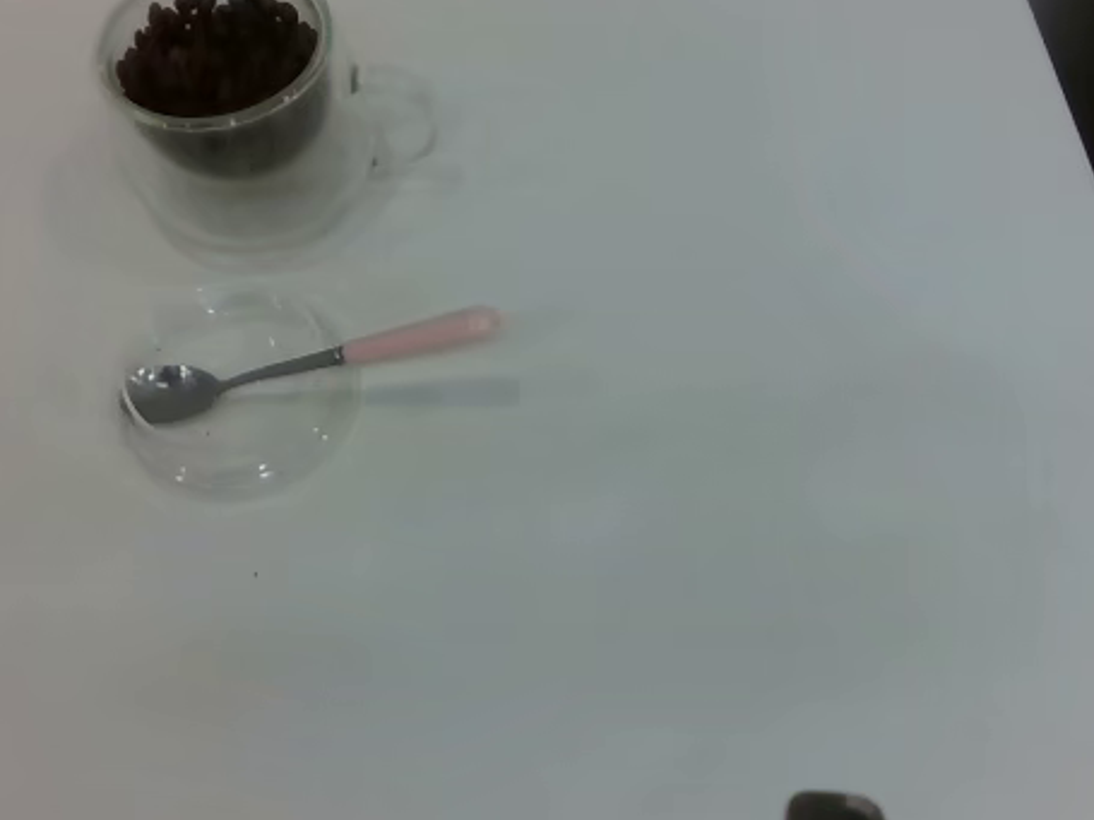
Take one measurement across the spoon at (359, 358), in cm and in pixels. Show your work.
Physical span ~ 14.0 cm
Edge pixels: (123, 401), (490, 335)
Span in the image = sqrt((490 - 123)**2 + (401 - 335)**2) = 373 px
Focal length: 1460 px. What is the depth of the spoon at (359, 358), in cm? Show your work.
Depth = focal length * physical span / span in the image = 1460 * 14.0 / 373 = 54.8 cm
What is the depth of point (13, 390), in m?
0.561
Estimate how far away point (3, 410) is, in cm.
55.7
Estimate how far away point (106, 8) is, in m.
0.657
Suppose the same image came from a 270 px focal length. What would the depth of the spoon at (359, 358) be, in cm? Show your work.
Depth = focal length * physical span / span in the image = 270 * 14.0 / 373 = 10.1 cm
